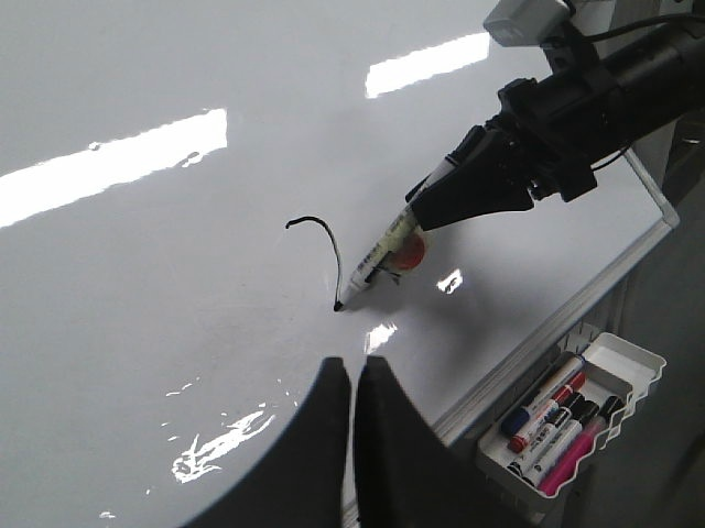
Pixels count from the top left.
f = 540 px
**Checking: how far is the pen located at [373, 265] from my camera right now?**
37.1cm

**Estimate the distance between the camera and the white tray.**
70.3cm

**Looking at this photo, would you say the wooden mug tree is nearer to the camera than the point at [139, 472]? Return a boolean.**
I don't see a wooden mug tree.

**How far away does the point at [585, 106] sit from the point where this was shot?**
31.7cm

